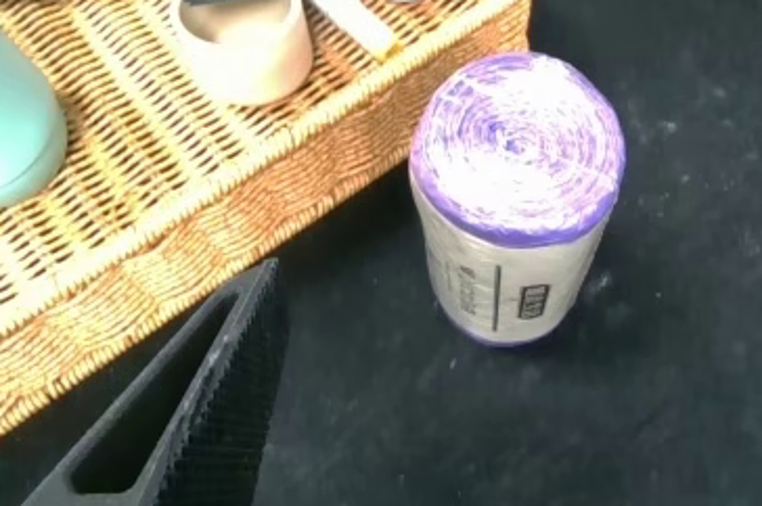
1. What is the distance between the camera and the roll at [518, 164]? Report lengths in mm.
That's 196 millimetres.
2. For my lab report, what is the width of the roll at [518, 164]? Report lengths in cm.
I'd put it at 6.0 centimetres.
